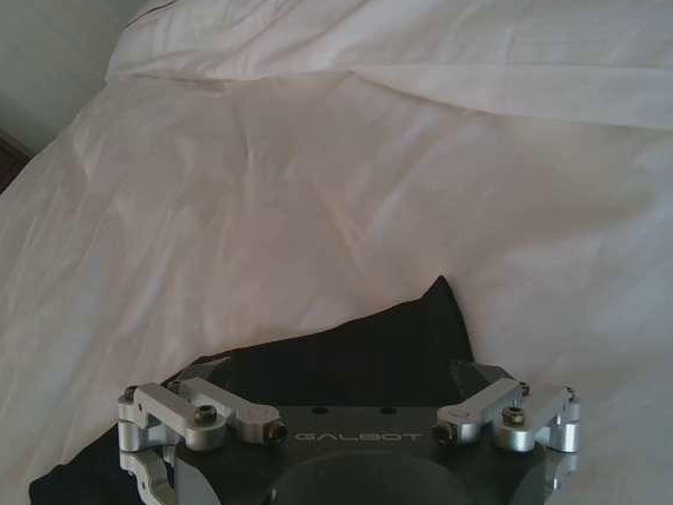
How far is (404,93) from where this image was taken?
15.65 inches

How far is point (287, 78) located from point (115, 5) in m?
2.914

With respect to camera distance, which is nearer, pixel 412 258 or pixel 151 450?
pixel 151 450

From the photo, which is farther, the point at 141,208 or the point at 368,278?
the point at 141,208

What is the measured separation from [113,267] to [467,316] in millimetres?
432

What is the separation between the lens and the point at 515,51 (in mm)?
271

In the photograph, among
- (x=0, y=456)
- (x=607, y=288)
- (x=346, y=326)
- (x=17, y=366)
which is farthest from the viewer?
(x=17, y=366)

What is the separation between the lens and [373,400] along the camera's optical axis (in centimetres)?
24.3

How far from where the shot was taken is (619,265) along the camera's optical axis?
209mm

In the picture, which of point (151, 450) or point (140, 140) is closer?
point (151, 450)

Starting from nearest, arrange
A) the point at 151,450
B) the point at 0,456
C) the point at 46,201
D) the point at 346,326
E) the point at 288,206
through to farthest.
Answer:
1. the point at 151,450
2. the point at 346,326
3. the point at 288,206
4. the point at 0,456
5. the point at 46,201

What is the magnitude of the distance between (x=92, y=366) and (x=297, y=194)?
260 mm

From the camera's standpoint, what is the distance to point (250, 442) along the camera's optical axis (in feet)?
0.390

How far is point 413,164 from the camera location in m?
0.329

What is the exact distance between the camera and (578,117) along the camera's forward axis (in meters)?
0.255

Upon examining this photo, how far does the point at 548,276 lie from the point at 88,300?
0.474 metres

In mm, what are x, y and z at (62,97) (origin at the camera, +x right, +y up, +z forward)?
(-1698, 966, 2806)

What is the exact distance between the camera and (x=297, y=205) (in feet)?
1.185

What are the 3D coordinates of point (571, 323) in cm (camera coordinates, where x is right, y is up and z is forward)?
(10.5, -3.2, 20.9)

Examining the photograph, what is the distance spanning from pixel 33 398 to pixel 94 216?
27.6 centimetres

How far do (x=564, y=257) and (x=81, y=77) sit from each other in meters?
3.296

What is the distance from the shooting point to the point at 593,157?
0.798ft

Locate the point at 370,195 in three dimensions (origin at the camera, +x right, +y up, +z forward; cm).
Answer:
(2.4, 4.0, 33.0)
